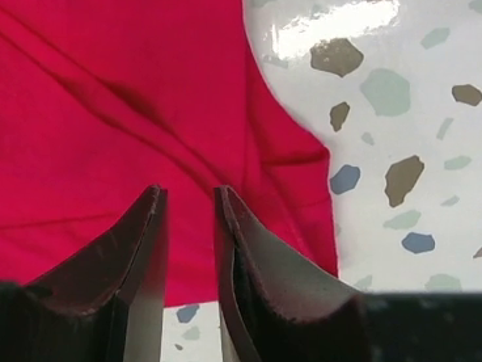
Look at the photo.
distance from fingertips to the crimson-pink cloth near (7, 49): 11 centimetres
